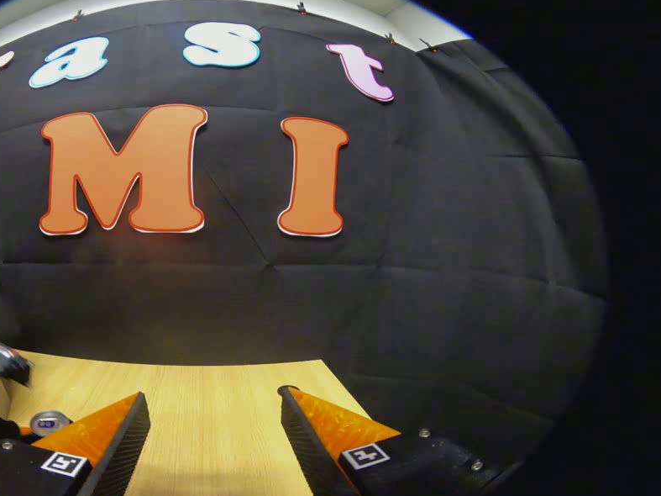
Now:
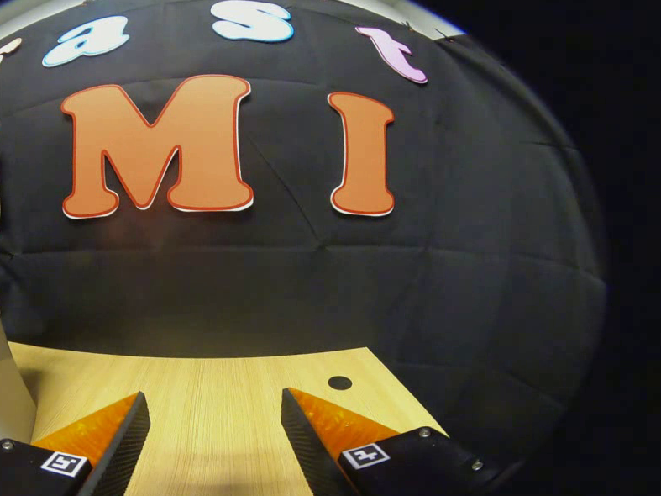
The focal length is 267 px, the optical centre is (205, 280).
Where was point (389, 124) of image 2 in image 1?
[342, 147]
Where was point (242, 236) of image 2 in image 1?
[194, 255]
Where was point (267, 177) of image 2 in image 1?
[218, 202]
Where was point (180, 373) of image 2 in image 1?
[140, 378]
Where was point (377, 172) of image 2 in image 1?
[326, 195]
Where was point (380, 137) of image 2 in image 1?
[332, 160]
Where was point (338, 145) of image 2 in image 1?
[288, 169]
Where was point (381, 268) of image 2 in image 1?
[330, 284]
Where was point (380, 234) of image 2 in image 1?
[328, 253]
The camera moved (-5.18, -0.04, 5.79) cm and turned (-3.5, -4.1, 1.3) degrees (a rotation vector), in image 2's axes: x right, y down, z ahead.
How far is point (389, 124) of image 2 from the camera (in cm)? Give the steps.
Match in image 1: (342, 147)
Lens distortion: too large to triangulate
Depth ~ 36.7 cm
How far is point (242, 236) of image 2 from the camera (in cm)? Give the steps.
Match in image 1: (194, 255)
Lens distortion: small
Corrected for the turn = (194, 255) rotated by (3.5, 4.1, -1.3) degrees = (212, 238)
Shift in x = 212 - 242 = -30 px
Pixels from centre = 212 - 205 = 7 px
Depth = (focal length * move right - pixels from centre * move ahead) / shift = (267 * (-5.18) - 7 * 5.79) / (-30) = (-1383.06 - 40.53) / (-30) = -1423.59 / (-30) = 47.5 cm
